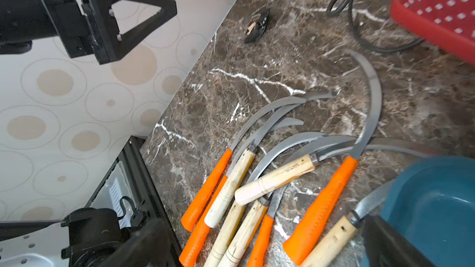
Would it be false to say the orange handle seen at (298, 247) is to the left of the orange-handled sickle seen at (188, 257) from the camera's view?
yes
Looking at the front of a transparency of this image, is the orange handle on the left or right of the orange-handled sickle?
right
